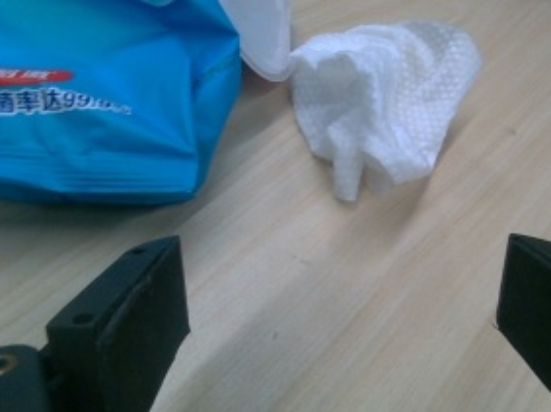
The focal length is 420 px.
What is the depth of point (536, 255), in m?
0.085
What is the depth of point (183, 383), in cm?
13.3
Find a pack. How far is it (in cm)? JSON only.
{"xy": [55, 96], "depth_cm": 12.5}
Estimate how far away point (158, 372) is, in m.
0.082
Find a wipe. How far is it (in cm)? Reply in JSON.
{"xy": [386, 92], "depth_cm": 16.1}
